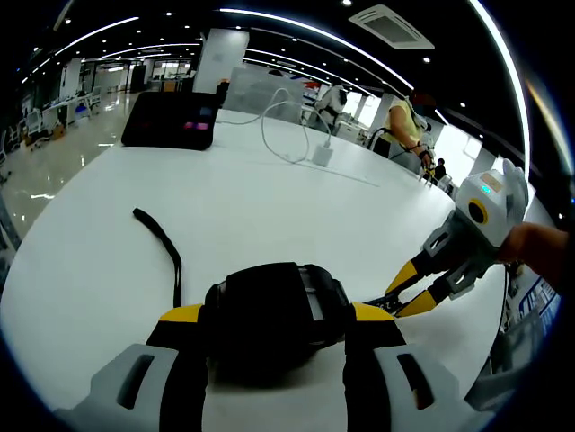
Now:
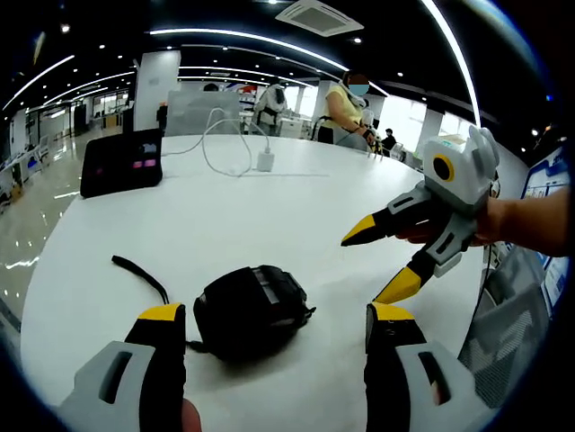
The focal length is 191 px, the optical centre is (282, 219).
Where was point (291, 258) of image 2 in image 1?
[329, 259]
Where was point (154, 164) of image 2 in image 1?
[207, 128]
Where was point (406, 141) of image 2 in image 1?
[455, 176]
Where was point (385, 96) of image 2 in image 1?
[444, 124]
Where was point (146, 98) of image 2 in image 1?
[209, 72]
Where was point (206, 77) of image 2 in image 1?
[271, 64]
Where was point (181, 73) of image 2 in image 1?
[247, 55]
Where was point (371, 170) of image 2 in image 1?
[420, 194]
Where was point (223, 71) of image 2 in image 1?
[289, 62]
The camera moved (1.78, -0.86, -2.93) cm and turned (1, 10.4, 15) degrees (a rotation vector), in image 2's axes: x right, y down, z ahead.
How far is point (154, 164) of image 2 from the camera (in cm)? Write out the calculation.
Same point in image 1: (207, 128)
Lens distortion: too large to triangulate
Depth by eye ≈ 36.6 cm
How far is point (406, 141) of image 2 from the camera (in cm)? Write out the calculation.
Same point in image 1: (455, 176)
Lens distortion: too large to triangulate
Depth by eye ≈ 459.8 cm
